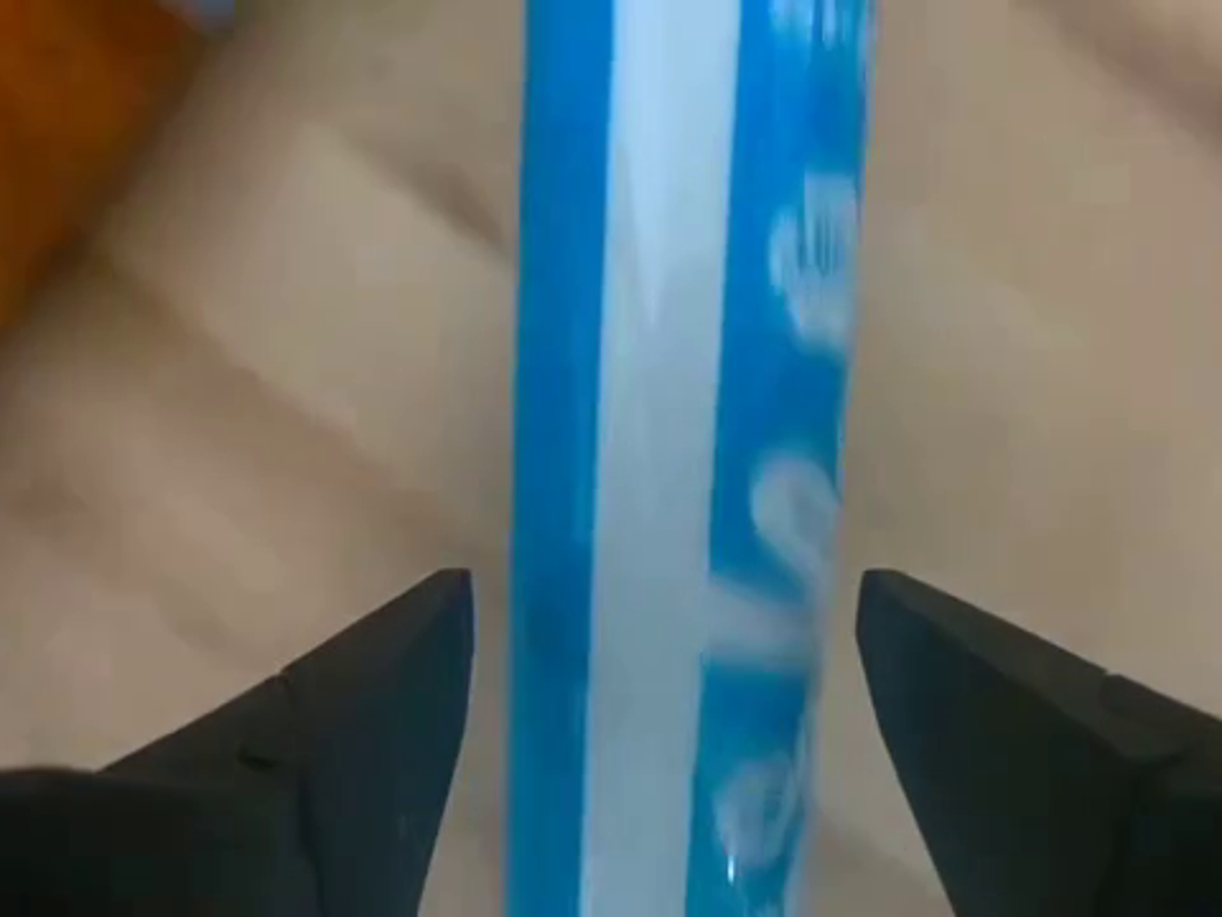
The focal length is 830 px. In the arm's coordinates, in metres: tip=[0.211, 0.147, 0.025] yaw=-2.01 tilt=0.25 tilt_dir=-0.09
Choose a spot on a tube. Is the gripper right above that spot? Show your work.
Tube: pixel (675, 459)
Spot straight below the gripper: (673, 600)
Offset right in the picture ~ 0.000 m
Offset up in the picture ~ 0.021 m
Picture right, in the arm's axes = (cos(yaw), sin(yaw)) = (cos(-2.01), sin(-2.01)) = (-0.425, -0.905)
Picture up, in the arm's axes = (-sin(yaw), cos(yaw)) = (0.905, -0.425)
Move = offset right * picture right + offset up * picture up = 0.000 * (-0.425, -0.905) + 0.021 * (0.905, -0.425) = (0.019, -0.009) m
New position = tip + move = (0.211, 0.147) + (0.019, -0.009) = (0.230, 0.138) m
Distance to move = sqrt(0.019**2 + (-0.009)**2) = 0.021 m
Lined up (within 0.02 m)? 0.021 >= 0.02, so no
